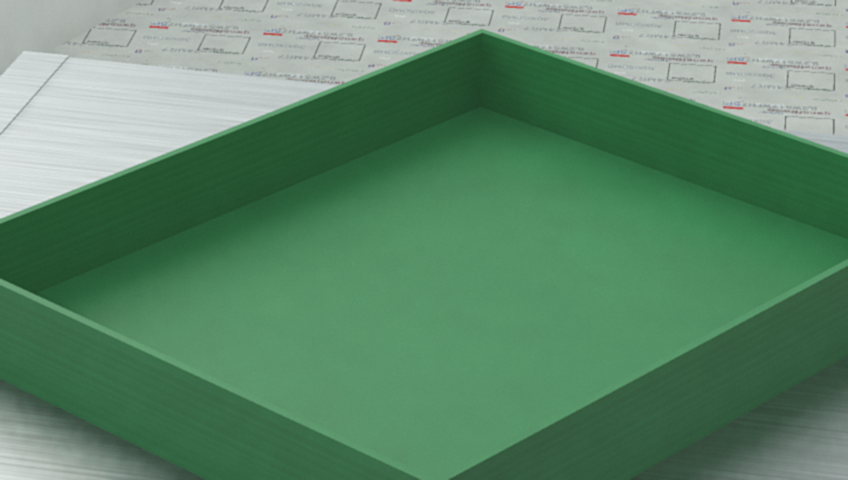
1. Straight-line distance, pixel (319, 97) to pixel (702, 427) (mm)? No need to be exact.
185 mm.
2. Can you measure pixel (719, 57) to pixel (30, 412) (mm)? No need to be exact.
4068 mm.
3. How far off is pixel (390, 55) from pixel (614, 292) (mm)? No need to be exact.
3953 mm.
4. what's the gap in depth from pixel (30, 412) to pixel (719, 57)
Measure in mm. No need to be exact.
4017 mm.
